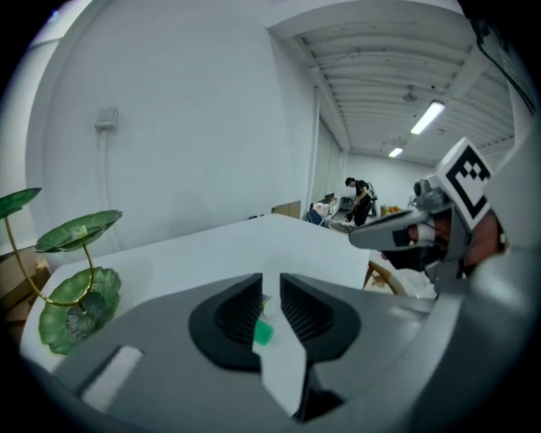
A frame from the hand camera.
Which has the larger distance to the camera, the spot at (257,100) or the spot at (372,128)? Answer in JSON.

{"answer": "spot at (372,128)"}

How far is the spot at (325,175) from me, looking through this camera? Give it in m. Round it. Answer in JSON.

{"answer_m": 3.01}

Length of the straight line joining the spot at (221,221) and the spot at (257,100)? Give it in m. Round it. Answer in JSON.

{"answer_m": 0.86}

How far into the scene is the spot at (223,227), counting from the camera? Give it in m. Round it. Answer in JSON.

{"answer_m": 0.60}

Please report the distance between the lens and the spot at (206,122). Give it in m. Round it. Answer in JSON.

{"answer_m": 0.53}

